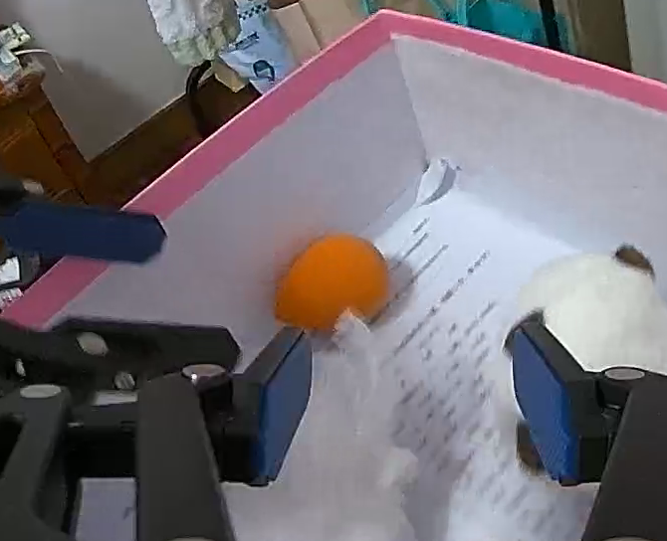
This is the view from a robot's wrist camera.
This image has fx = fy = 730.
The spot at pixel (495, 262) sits thirty-three centimetres from the camera.
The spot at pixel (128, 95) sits one hundred sixty-two centimetres from the camera.
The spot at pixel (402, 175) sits thirty-six centimetres from the camera.
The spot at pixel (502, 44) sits twenty-six centimetres from the camera.
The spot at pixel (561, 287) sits twenty-three centimetres from the camera.
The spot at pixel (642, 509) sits seven centimetres from the camera.
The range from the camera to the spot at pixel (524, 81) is twenty-seven centimetres.
